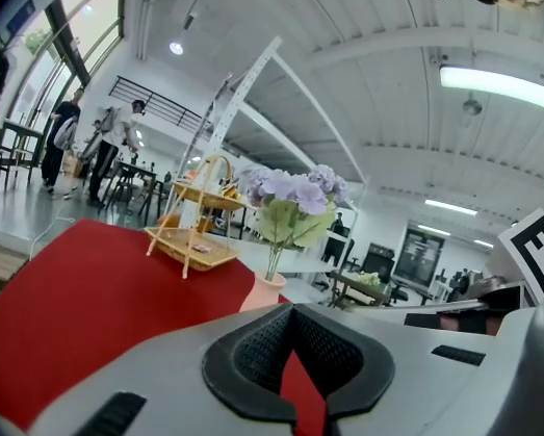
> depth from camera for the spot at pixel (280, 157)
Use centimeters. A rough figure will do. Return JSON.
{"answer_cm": 117}
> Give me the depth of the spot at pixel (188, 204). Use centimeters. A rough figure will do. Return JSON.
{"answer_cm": 65}
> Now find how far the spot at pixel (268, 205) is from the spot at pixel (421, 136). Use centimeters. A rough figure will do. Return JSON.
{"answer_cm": 285}
